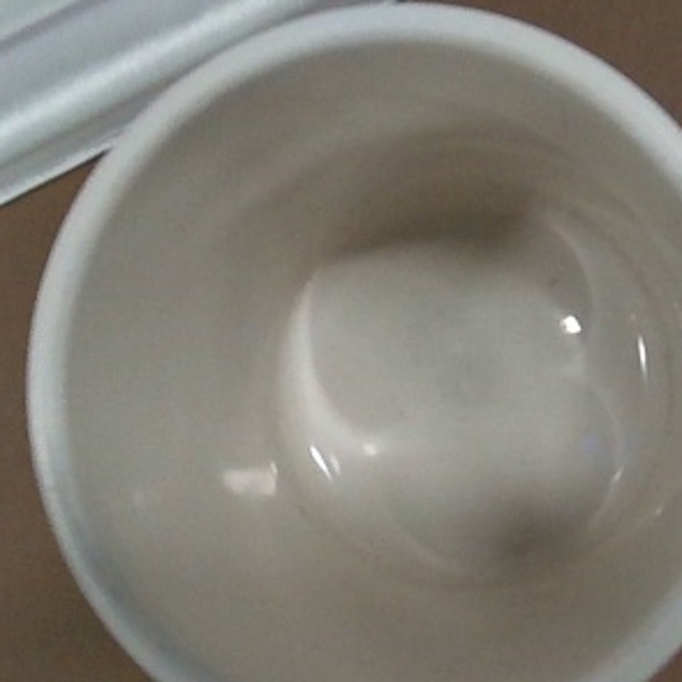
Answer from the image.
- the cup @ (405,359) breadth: 9.4 centimeters
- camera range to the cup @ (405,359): 18.9 centimeters
